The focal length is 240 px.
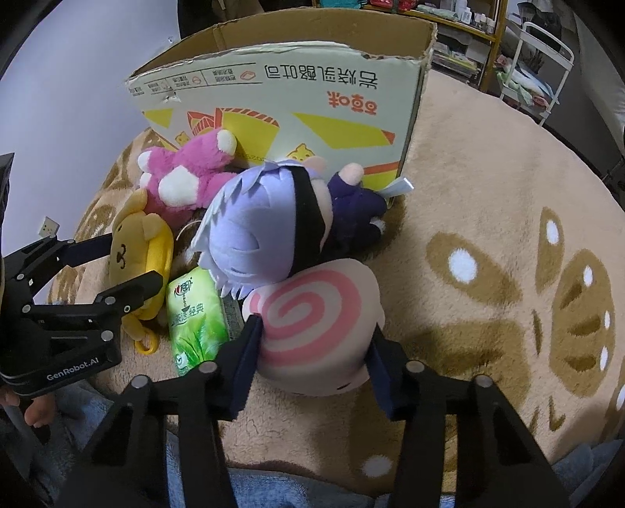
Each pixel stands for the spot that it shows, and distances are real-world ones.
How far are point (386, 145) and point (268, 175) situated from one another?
64 mm

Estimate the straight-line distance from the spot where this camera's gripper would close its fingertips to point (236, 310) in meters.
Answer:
0.050

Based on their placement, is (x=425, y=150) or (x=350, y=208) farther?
(x=425, y=150)

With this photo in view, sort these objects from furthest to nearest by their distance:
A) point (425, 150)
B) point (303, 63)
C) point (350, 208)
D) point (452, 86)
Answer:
1. point (452, 86)
2. point (425, 150)
3. point (350, 208)
4. point (303, 63)

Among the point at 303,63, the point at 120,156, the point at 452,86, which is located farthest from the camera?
the point at 120,156

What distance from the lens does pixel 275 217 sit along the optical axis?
96 millimetres

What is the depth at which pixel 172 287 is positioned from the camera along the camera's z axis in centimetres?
15.4

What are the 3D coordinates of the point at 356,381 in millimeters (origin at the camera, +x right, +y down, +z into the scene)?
(22, 60, 106)

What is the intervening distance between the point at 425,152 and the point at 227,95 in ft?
0.570

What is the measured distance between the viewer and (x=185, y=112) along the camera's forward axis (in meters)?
0.150

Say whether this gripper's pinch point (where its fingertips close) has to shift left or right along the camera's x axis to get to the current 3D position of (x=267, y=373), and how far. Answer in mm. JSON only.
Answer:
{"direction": "left", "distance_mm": 20}

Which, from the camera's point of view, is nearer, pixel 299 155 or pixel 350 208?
pixel 350 208

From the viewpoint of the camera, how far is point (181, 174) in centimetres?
15.9

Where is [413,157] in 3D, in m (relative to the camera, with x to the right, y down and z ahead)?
(0.092, -0.092, 0.190)

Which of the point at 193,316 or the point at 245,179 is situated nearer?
the point at 245,179

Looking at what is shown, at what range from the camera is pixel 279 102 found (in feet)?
0.369

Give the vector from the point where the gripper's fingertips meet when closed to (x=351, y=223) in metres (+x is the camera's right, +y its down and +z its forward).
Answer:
(0.021, -0.056, 0.001)

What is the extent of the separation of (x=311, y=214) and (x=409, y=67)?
7.7 centimetres

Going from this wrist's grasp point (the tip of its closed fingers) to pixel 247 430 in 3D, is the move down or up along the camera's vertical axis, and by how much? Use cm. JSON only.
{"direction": "down", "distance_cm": 8.5}

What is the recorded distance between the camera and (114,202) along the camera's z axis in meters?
0.254

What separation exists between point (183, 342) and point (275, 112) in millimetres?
154

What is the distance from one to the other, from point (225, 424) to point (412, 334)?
14.8cm

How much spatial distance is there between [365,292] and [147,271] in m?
0.149

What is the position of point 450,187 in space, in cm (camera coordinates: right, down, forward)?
(11.9, -6.1, 17.5)

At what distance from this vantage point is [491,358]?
0.126 meters

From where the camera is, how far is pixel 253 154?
17.4 cm

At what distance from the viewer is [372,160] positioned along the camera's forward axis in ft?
0.413
